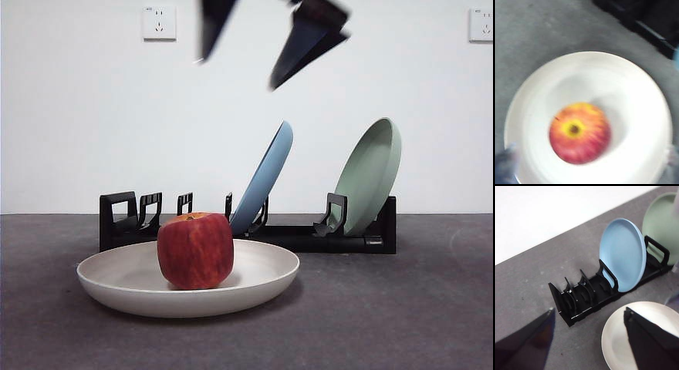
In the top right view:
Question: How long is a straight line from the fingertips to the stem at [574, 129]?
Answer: 13.5 cm.

